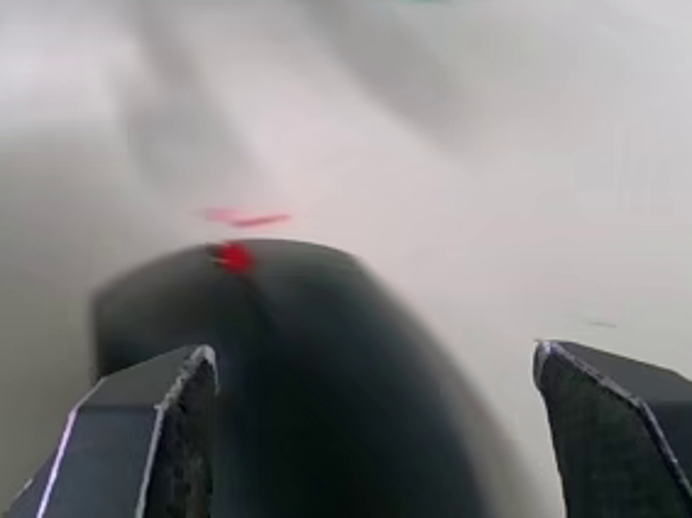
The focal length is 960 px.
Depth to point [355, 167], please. approximately 25.0 centimeters
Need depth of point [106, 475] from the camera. approximately 6.6 centimeters
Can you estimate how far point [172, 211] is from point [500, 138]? approximately 8.9 centimeters
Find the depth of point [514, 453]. approximately 17.2 centimeters
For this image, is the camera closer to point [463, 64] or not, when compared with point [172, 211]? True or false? false
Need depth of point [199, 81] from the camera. approximately 29.2 centimeters
